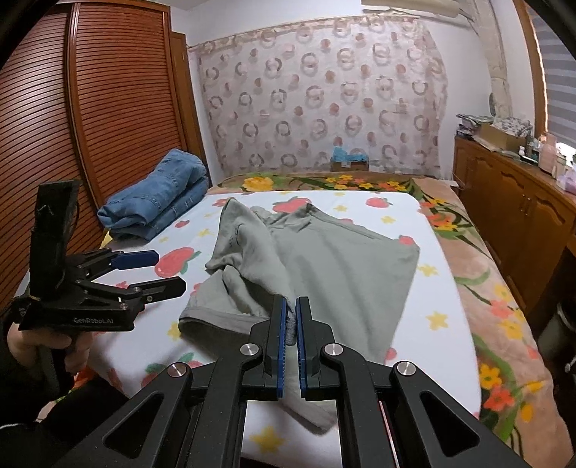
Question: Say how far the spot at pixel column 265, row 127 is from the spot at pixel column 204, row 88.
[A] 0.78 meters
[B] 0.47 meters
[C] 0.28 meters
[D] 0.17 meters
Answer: A

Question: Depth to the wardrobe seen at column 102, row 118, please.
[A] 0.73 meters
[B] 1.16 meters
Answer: A

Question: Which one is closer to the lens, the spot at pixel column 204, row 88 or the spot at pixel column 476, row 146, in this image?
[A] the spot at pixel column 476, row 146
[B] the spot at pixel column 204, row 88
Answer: A

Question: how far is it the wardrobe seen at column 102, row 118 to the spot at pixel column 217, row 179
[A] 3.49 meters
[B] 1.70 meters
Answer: B

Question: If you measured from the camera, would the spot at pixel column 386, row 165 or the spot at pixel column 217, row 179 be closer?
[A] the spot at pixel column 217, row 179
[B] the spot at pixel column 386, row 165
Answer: B

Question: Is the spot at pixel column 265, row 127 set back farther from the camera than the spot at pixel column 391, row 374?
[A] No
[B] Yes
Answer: B

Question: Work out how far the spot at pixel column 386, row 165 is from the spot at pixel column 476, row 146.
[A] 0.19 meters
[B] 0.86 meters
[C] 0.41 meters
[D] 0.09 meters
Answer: B

